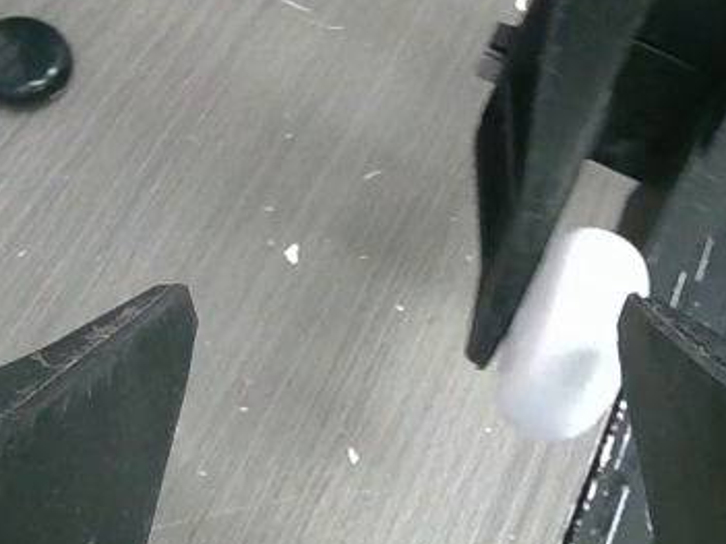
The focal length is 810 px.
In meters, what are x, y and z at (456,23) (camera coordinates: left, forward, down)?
(-0.058, 0.490, -0.154)

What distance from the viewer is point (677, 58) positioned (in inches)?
7.76

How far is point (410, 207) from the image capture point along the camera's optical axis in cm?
44.8

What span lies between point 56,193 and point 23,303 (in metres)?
0.057

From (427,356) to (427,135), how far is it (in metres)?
0.128

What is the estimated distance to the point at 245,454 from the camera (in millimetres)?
395

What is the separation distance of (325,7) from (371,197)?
0.123 metres

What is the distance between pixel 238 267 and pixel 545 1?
0.258 m

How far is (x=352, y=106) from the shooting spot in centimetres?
45.9

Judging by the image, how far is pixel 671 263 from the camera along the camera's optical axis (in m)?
0.187

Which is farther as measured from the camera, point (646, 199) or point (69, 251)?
point (69, 251)

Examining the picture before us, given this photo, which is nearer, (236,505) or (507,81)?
(507,81)

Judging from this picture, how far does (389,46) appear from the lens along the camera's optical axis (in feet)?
1.560

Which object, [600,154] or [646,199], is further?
[600,154]

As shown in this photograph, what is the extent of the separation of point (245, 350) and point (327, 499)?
8.2cm

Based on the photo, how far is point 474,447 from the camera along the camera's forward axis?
417 millimetres

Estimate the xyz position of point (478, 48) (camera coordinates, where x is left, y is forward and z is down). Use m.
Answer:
(-0.071, 0.488, -0.138)

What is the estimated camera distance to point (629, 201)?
0.736 feet

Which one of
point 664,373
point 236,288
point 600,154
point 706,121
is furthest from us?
point 236,288

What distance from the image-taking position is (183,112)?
43.7 centimetres

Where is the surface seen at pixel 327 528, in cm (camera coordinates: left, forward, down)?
(1.6, 39.2, 12.0)

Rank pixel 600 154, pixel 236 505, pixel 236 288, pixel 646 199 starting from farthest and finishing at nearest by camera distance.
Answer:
pixel 236 288 → pixel 236 505 → pixel 600 154 → pixel 646 199

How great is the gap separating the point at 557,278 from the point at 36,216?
311 mm
